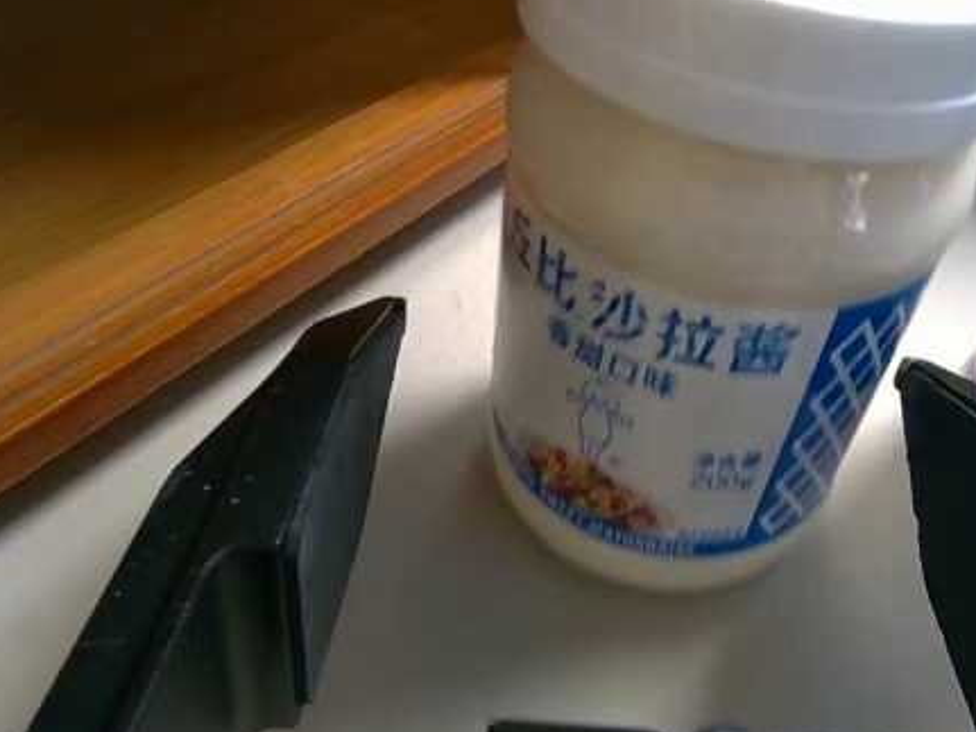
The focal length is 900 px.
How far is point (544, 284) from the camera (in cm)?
10.9
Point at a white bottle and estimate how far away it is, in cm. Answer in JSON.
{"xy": [786, 30], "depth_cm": 8.0}
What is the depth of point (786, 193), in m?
0.09
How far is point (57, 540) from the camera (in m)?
0.13
